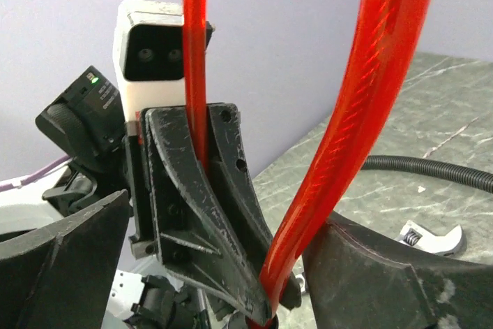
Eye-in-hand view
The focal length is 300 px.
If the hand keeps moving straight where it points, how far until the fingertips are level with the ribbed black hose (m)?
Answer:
0.171 m
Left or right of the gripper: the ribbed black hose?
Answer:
Right
